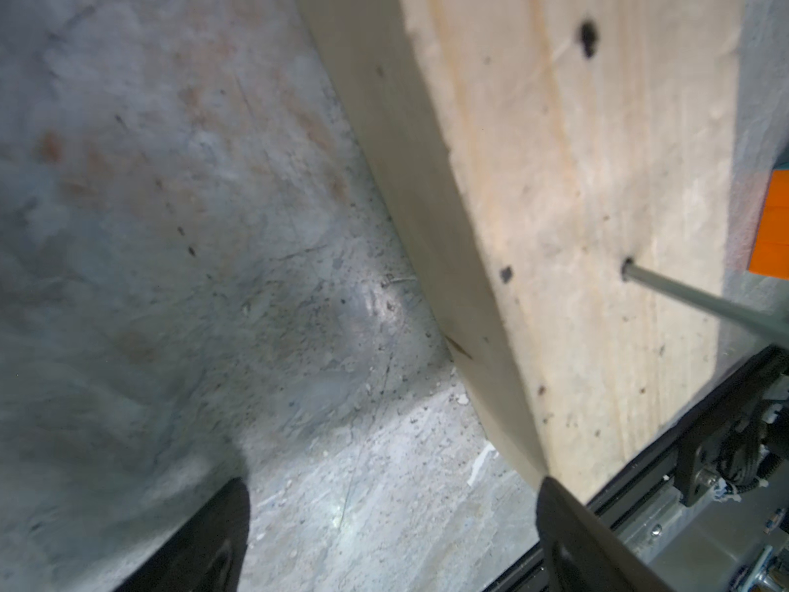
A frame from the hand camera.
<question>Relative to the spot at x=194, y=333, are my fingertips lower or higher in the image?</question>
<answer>lower</answer>
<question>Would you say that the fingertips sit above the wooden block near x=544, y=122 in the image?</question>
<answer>no</answer>
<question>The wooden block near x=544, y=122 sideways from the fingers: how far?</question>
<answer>2.7 centimeters right</answer>
